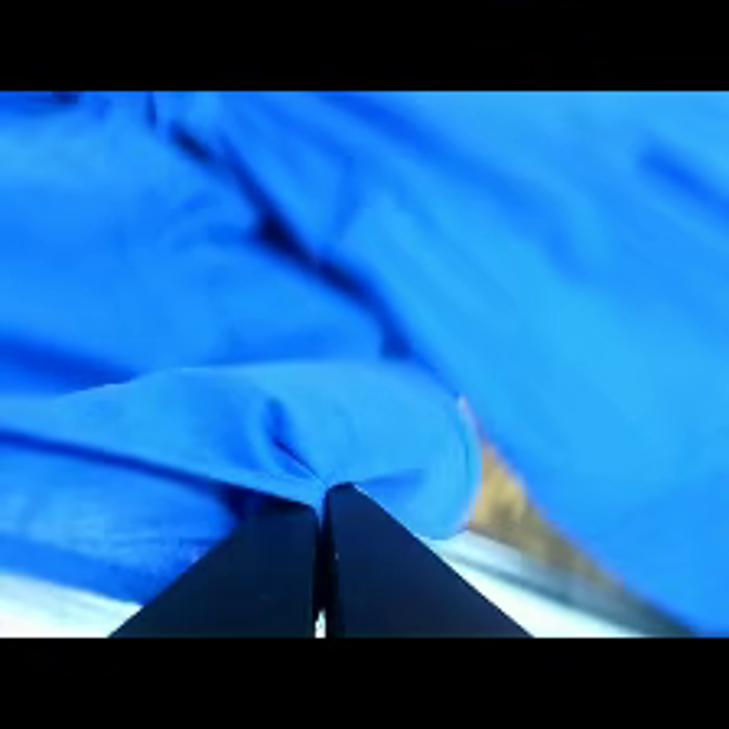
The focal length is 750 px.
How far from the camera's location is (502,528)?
505 millimetres

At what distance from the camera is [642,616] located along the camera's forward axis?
517 mm

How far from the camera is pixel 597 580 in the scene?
1.686 feet

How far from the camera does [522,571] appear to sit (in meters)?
0.513

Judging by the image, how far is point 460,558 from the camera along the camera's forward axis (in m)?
0.512

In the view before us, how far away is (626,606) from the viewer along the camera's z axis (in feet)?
1.693

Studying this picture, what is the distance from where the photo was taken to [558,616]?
1.699 feet

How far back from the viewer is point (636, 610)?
1.693 ft
